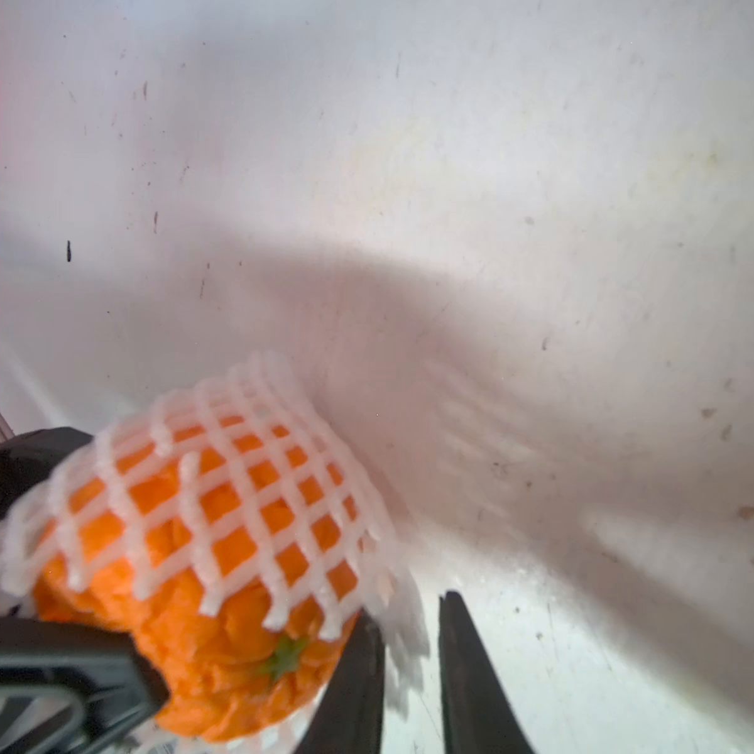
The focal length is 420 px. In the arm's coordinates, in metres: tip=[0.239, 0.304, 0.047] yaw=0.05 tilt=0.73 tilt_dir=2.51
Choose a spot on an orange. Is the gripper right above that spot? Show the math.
Orange: pixel (241, 673)
Where the gripper would land: (488, 557)
Error right in the image ≈ -0.024 m
Error up in the image ≈ -0.006 m
Image right, in the arm's axes = (cos(yaw), sin(yaw)) = (cos(0.05), sin(0.05)) = (0.999, 0.050)
Image up, in the arm's axes = (-sin(yaw), cos(yaw)) = (-0.050, 0.999)
Move = error right × image right + error up × image up = -0.024 × (0.999, 0.050) + (-0.006) × (-0.050, 0.999) = (-0.024, -0.007) m
New position = tip + move = (0.239, 0.304) + (-0.024, -0.007) = (0.215, 0.297) m
Distance to move = √((-0.024)² + (-0.007)²) = 0.025 m
Lined up (within 0.02 m)? 0.025 ≥ 0.02, so no
